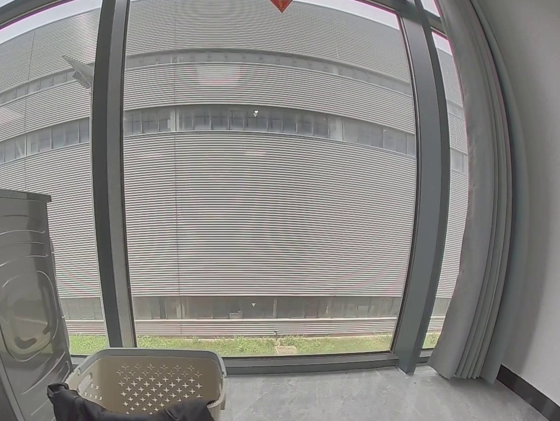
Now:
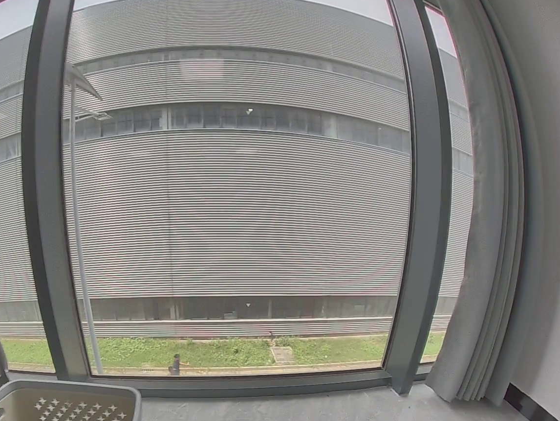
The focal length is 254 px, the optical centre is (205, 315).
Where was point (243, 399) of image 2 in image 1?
[274, 375]
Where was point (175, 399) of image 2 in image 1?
hidden
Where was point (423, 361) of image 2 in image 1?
[425, 347]
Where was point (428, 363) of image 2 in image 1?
[429, 349]
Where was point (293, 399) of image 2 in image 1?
[317, 375]
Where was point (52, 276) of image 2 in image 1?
[115, 265]
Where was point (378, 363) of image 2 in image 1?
[386, 347]
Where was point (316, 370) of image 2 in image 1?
[334, 352]
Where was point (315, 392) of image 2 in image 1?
[335, 370]
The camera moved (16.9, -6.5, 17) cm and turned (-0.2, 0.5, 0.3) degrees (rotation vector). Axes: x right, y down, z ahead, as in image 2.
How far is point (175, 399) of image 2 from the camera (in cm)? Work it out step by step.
Match in image 1: hidden, so can't triangulate
Estimated depth ≈ 104.5 cm
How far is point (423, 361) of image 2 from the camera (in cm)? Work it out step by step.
Match in image 1: (425, 347)
Lens distortion: too large to triangulate
Estimated depth ≈ 105.7 cm
